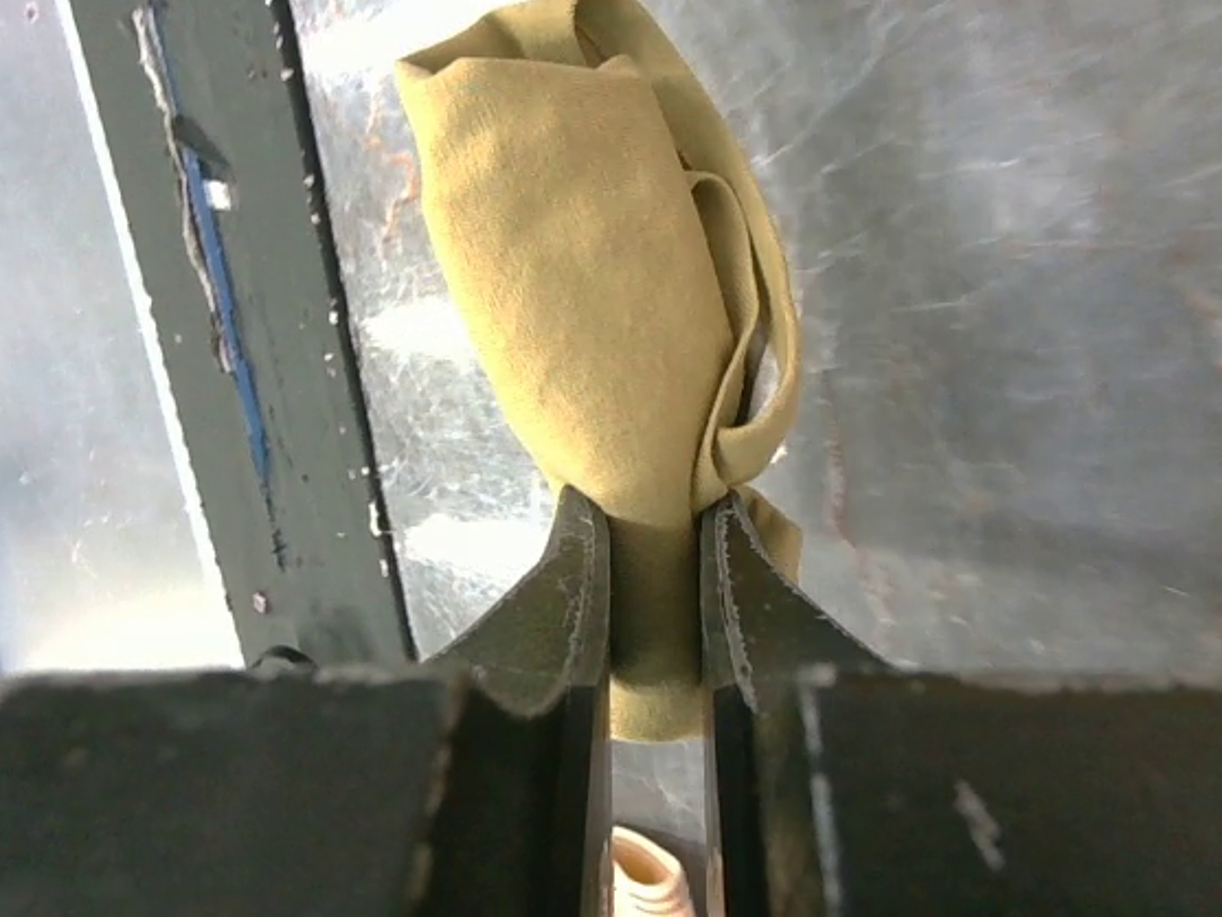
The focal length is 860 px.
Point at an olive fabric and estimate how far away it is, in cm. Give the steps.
Location: (604, 238)
Endpoints: (503, 405), (791, 298)
Size in pixels = √((791 - 503)² + (405 - 298)²) = 307 px
Real size ≈ 4.6 cm
Distance = focal length × real size / size in pixels = 860 × 4.6 / 307 = 12.9 cm
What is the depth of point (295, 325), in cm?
29.5
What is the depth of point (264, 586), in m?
0.35
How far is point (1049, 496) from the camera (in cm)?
17.2
